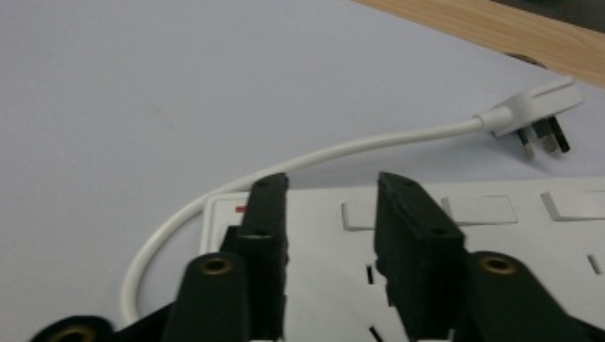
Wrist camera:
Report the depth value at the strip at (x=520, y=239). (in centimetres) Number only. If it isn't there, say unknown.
15.6
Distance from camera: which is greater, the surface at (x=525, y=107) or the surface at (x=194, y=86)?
surface at (x=194, y=86)
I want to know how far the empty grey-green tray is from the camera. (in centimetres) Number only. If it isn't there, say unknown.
unknown
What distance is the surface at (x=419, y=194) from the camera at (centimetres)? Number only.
9.0
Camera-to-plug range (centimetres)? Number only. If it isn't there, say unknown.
19.1
